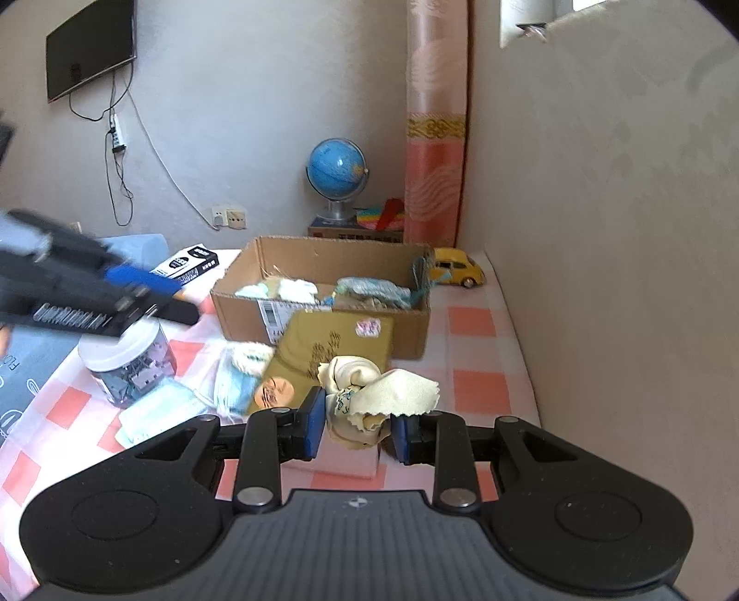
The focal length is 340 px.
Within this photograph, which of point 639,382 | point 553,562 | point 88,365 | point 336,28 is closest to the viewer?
point 553,562

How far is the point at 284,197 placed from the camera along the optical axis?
1.316 m

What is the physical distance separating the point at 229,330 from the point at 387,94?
1.074 meters

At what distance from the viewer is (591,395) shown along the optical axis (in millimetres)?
201

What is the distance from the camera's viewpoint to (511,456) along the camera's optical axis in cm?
6.8

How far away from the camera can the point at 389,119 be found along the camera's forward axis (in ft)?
3.582

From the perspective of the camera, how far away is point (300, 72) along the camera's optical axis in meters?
1.013

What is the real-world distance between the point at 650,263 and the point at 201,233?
1.629m

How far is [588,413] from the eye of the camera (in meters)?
0.202

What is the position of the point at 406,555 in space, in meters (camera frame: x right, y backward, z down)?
(0.007, -0.042, 0.036)

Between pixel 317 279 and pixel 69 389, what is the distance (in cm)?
36.3

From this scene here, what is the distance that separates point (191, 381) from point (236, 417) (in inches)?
3.30

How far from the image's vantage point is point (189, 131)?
116.9 cm

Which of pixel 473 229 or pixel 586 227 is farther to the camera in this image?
pixel 473 229

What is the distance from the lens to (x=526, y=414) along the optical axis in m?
0.282

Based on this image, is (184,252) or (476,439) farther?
(184,252)

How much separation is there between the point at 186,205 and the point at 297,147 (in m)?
0.597

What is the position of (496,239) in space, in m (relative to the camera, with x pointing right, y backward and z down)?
(0.219, -0.504, -0.121)

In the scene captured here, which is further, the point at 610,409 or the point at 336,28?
the point at 336,28

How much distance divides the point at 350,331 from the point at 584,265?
20.4cm

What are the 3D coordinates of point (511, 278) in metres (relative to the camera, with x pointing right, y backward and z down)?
(0.203, -0.420, -0.049)

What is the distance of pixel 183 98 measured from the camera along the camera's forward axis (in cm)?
107.8

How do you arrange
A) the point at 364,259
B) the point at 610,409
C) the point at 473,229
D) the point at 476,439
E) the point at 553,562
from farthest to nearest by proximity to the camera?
the point at 473,229, the point at 364,259, the point at 610,409, the point at 476,439, the point at 553,562
